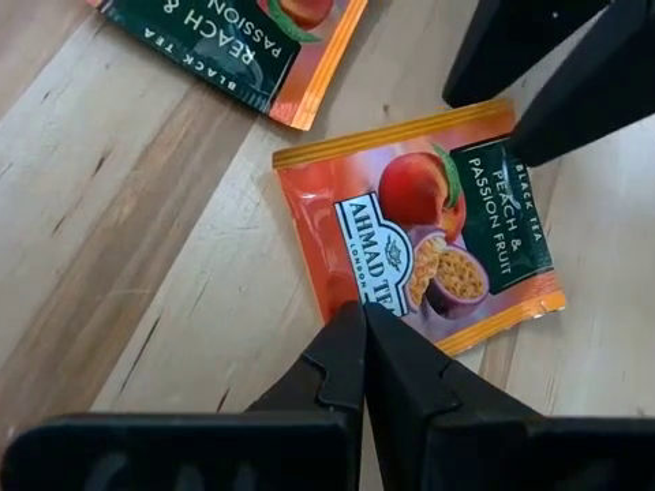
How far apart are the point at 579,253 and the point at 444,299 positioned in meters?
0.052

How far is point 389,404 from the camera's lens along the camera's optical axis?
0.078m

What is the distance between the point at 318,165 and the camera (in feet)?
0.325

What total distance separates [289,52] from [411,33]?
36 millimetres

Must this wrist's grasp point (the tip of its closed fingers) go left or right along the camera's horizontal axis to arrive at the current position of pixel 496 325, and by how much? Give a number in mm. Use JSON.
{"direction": "right", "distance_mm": 31}

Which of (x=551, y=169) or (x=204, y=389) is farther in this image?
(x=551, y=169)

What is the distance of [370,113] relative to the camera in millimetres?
107

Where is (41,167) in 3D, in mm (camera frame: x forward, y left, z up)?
(81, 53, 14)

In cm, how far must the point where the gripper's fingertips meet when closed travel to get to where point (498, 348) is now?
3.4

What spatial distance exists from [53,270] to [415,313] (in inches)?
2.90

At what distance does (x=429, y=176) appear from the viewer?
0.353 feet

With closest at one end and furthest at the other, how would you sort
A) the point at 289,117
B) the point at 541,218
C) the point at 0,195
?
the point at 0,195 → the point at 289,117 → the point at 541,218

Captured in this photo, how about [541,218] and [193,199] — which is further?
[541,218]

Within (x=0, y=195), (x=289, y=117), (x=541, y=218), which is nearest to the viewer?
(x=0, y=195)

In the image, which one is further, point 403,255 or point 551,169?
point 551,169

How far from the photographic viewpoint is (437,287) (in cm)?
10.5

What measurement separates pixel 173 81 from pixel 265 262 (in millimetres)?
43

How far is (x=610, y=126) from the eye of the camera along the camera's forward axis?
0.097 meters

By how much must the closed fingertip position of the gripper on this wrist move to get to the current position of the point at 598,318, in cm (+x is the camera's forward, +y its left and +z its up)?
(1.8, -6.9, -0.1)

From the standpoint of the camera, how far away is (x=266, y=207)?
0.308 feet

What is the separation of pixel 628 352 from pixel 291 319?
0.107m

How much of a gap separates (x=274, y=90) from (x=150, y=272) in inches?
1.89

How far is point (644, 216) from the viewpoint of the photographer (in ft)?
0.476

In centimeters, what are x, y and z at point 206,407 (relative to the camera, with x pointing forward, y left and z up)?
(8.4, 2.3, -3.1)

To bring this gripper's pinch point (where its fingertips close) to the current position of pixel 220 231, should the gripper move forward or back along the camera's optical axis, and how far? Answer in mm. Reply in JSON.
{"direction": "back", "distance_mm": 20}

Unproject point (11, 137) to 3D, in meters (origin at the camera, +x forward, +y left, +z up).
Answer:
(0.080, 0.057, 0.020)

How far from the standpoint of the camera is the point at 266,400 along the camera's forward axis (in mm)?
61
